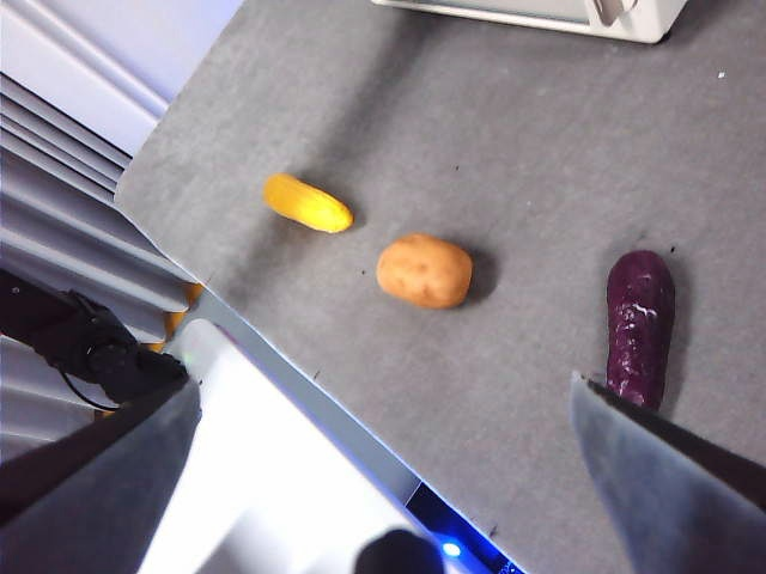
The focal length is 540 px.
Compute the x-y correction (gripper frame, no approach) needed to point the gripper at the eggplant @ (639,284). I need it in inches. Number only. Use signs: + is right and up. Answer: (6.8, -2.5)
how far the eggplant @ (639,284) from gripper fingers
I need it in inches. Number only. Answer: 11.7
